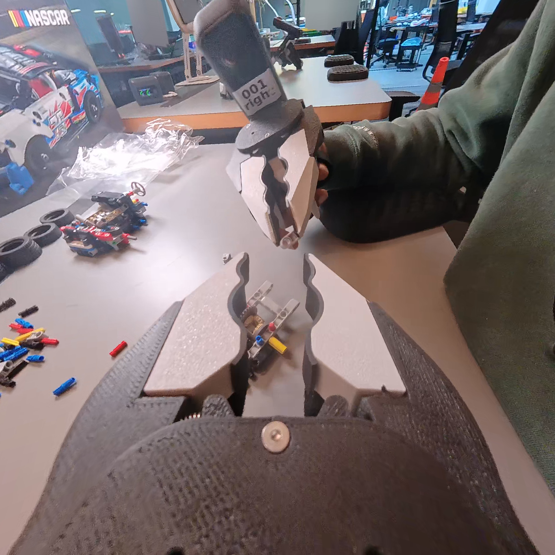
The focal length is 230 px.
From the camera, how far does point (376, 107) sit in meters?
0.510

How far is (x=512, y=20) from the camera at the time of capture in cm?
74.9

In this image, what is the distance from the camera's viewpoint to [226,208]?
1.246 ft

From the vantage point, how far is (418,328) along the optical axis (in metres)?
0.211

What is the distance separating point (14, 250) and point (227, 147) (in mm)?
455

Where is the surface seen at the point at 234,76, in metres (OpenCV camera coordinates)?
(-0.037, -0.173, 0.201)

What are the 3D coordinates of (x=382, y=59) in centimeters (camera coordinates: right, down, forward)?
(221.7, -460.9, 492.7)

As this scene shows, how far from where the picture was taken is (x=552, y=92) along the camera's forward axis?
0.549 feet

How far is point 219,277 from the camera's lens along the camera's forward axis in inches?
4.31

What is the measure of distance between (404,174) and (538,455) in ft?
1.013

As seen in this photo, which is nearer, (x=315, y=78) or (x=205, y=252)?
(x=205, y=252)

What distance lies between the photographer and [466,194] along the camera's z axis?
32.0 centimetres

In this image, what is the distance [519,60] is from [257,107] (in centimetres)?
24.6

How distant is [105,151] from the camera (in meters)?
0.448

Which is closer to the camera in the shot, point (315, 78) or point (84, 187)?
point (84, 187)

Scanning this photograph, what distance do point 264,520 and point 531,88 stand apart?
0.331 m

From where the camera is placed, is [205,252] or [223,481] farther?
[205,252]

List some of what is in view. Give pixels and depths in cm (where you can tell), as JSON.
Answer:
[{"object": "small grey connector", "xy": [287, 241], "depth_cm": 16.3}, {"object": "chassis", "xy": [105, 220], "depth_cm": 31.7}, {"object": "crumpled plastic bag", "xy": [126, 153], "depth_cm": 46.0}, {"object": "gearbox", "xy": [268, 323]}, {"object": "table", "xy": [180, 270], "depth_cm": 28.8}]
